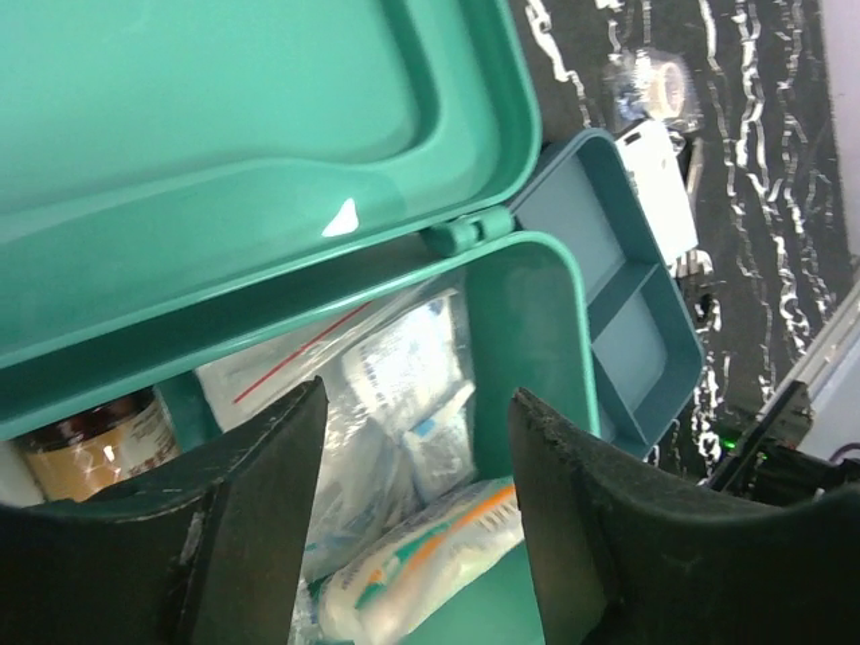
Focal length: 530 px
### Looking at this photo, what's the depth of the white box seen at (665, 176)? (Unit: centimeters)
35.4 cm.

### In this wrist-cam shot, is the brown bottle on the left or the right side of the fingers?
Left.

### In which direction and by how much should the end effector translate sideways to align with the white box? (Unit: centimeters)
Right 16.6 cm.

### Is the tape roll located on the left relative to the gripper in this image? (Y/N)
N.

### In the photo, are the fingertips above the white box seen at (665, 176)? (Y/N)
N.

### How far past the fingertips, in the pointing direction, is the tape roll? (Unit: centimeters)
23.4 cm.

